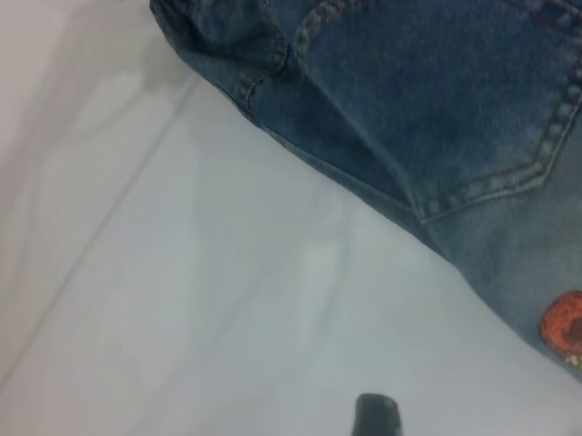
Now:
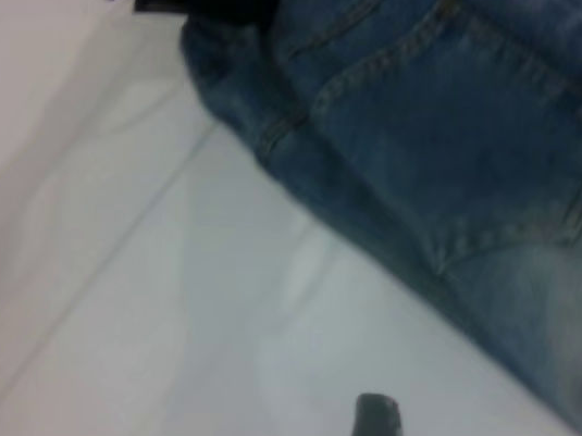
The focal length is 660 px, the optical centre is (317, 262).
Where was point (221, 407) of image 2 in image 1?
[235, 337]
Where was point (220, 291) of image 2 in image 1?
[229, 231]
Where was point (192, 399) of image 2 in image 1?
[209, 331]
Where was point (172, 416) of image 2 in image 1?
[192, 348]
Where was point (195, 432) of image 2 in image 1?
[213, 360]
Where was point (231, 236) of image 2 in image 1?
[237, 178]
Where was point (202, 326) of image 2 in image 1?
[215, 264]
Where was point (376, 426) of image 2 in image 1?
on the gripper
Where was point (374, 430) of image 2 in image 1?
on the gripper
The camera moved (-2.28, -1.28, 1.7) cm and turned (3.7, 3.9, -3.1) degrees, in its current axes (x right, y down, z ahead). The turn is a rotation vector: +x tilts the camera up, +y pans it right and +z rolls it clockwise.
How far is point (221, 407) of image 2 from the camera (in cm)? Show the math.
Match in image 1: (235, 337)
Lens distortion: small
Without the rotation = (235, 337) rotated by (-3.7, -3.9, 3.1) degrees = (183, 376)
Shift in x = 183 − 221 = -38 px
Pixels from centre = 183 − 317 = -134 px
Depth = (focal length × move right − pixels from centre × move ahead) ÷ shift = (660 × (-2.28) − (-134) × 1.7) ÷ (-38) = (-1504.8 − (-227.8)) ÷ (-38) = -1277 ÷ (-38) = 33.6 cm
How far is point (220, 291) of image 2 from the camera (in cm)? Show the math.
Match in image 1: (229, 231)
Lens distortion: small
Without the rotation = (229, 231) rotated by (-3.7, -3.9, 3.1) degrees = (184, 268)
Shift in x = 184 − 220 = -36 px
Pixels from centre = 184 − 317 = -133 px
Depth = (focal length × move right − pixels from centre × move ahead) ÷ shift = (660 × (-2.28) − (-133) × 1.7) ÷ (-36) = (-1504.8 − (-226.1)) ÷ (-36) = -1278.7 ÷ (-36) = 35.5 cm
